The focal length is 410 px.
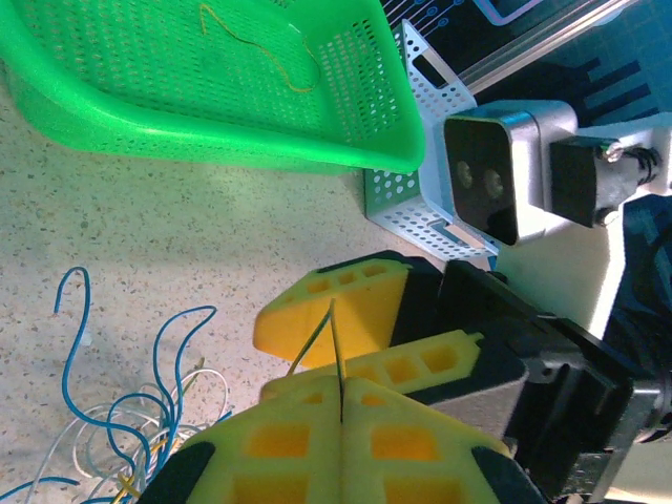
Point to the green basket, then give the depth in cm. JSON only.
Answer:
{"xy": [210, 126], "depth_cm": 22.5}

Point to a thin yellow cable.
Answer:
(336,347)

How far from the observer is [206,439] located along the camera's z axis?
2.55 inches

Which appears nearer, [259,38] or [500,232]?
[500,232]

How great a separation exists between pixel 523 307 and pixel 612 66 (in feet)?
2.426

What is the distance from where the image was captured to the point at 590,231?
0.412 feet

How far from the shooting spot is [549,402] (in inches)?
4.60

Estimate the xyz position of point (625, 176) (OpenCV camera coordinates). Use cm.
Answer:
(7.9, -2.0, 11.0)

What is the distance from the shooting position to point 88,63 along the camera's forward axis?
0.284m

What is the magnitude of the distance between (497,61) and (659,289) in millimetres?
483

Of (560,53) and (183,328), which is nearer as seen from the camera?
(183,328)

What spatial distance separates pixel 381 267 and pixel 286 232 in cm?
22.4

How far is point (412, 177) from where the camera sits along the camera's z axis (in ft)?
1.448

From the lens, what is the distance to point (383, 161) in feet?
1.166

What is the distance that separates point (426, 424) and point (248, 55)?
421 mm

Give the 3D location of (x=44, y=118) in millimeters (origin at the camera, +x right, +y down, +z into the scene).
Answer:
(-163, -75, 226)

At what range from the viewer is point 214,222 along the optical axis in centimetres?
32.7

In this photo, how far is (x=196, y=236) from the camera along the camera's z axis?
31.2cm

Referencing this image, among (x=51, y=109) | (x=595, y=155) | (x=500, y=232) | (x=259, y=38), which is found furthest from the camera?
(x=259, y=38)
